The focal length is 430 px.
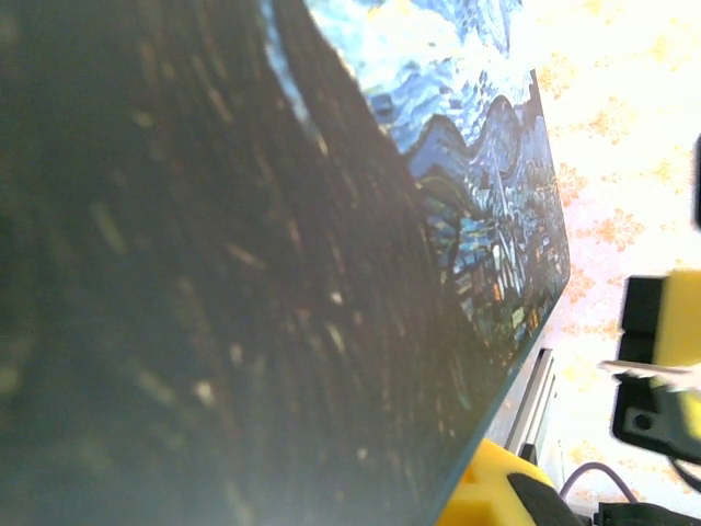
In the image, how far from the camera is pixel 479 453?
0.068 meters

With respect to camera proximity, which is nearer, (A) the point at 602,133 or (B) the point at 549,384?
(A) the point at 602,133

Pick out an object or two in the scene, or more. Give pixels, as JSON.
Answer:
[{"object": "box", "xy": [472, 164]}, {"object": "pale blade", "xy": [642, 369]}]

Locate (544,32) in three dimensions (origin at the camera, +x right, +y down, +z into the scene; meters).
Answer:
(0.259, -0.300, 0.553)

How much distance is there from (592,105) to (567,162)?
74 mm

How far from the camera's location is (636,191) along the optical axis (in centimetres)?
54.2

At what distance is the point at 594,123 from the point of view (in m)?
0.549

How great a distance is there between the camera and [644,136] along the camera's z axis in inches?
20.70

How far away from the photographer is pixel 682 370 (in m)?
0.109

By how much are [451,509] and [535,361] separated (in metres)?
0.578

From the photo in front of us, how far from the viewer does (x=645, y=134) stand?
525 mm

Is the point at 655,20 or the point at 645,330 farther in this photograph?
the point at 655,20

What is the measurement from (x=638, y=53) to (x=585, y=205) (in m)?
0.187

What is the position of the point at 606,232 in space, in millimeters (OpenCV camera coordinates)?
(347, -41, 568)

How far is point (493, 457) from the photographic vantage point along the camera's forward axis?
67mm

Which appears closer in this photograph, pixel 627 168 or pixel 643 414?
pixel 643 414

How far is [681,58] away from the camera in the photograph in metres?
0.492
